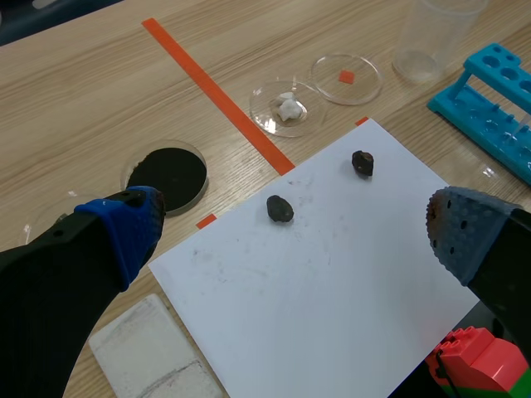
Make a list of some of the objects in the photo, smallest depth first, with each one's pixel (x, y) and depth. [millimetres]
- red toy brick: [473, 358]; 228 mm
- white paper sheet: [327, 281]; 298 mm
- petri dish: [38, 223]; 318 mm
- petri dish: [176, 168]; 347 mm
- clear plastic cup: [433, 30]; 368 mm
- blue test tube rack: [495, 131]; 370 mm
- white crumpled piece: [289, 109]; 377 mm
- petri dish: [263, 105]; 396 mm
- petri dish: [342, 79]; 423 mm
- red toy brick: [346, 76]; 425 mm

